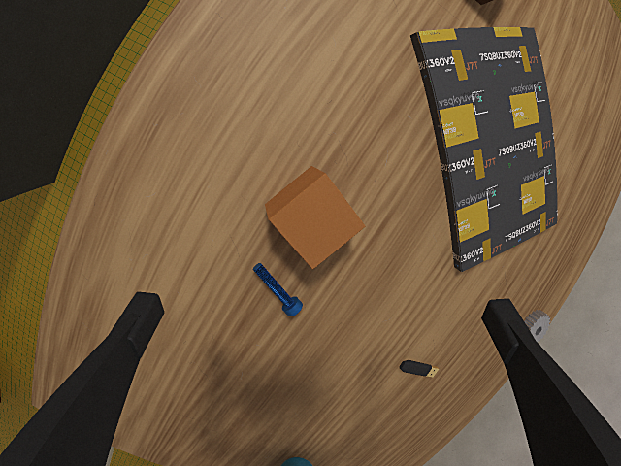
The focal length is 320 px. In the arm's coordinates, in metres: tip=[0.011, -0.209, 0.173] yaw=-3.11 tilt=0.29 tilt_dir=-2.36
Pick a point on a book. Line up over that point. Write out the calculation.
Book: pixel (490, 136)
Spot straight below the gripper: (286, 224)
Offset right in the picture ~ 0.171 m
Offset up in the picture ~ 0.062 m
Picture right, in the arm's axes = (cos(yaw), sin(yaw)) = (cos(-3.11), sin(-3.11)) = (-1.000, -0.032)
Picture up, in the arm's axes = (-sin(yaw), cos(yaw)) = (0.032, -1.000)
Move = offset right * picture right + offset up * picture up = 0.171 * (-1.000, -0.032) + 0.062 * (0.032, -1.000) = (-0.169, -0.067) m
Goal = tip + move = (0.011, -0.209) + (-0.169, -0.067) = (-0.158, -0.276) m
Distance to move = sqrt((-0.169)**2 + (-0.067)**2) = 0.182 m
Lined up before the move (within 0.02 m)? 0.182 >= 0.02, so no
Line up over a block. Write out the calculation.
Block: pixel (313, 216)
Spot straight below the gripper: (286, 224)
Offset right in the picture ~ 0.016 m
Offset up in the picture ~ 0.004 m
Picture right, in the arm's axes = (cos(yaw), sin(yaw)) = (cos(-3.11), sin(-3.11)) = (-1.000, -0.032)
Picture up, in the arm's axes = (-sin(yaw), cos(yaw)) = (0.032, -1.000)
Move = offset right * picture right + offset up * picture up = 0.016 * (-1.000, -0.032) + 0.004 * (0.032, -1.000) = (-0.016, -0.005) m
Goal = tip + move = (0.011, -0.209) + (-0.016, -0.005) = (-0.005, -0.214) m
Distance to move = sqrt((-0.016)**2 + (-0.005)**2) = 0.017 m
Lined up before the move (within 0.02 m)? 0.017 < 0.02, so yes
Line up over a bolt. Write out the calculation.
Bolt: pixel (288, 301)
Spot straight below the gripper: (286, 224)
Offset right in the picture ~ 0.005 m
Offset up in the picture ~ -0.069 m
Picture right, in the arm's axes = (cos(yaw), sin(yaw)) = (cos(-3.11), sin(-3.11)) = (-1.000, -0.032)
Picture up, in the arm's axes = (-sin(yaw), cos(yaw)) = (0.032, -1.000)
Move = offset right * picture right + offset up * picture up = 0.005 * (-1.000, -0.032) + (-0.069) * (0.032, -1.000) = (-0.007, 0.069) m
Goal = tip + move = (0.011, -0.209) + (-0.007, 0.069) = (0.004, -0.140) m
Distance to move = sqrt((-0.007)**2 + 0.069**2) = 0.069 m
Lined up before the move (within 0.02 m)? 0.069 >= 0.02, so no
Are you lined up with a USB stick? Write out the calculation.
USB stick: pixel (418, 368)
Spot straight below the gripper: (286, 224)
Offset right in the picture ~ 0.136 m
Offset up in the picture ~ -0.167 m
Picture right, in the arm's axes = (cos(yaw), sin(yaw)) = (cos(-3.11), sin(-3.11)) = (-1.000, -0.032)
Picture up, in the arm's axes = (-sin(yaw), cos(yaw)) = (0.032, -1.000)
Move = offset right * picture right + offset up * picture up = 0.136 * (-1.000, -0.032) + (-0.167) * (0.032, -1.000) = (-0.141, 0.163) m
Goal = tip + move = (0.011, -0.209) + (-0.141, 0.163) = (-0.130, -0.046) m
Distance to move = sqrt((-0.141)**2 + 0.163**2) = 0.216 m
Lined up (within 0.02 m)? 0.216 >= 0.02, so no
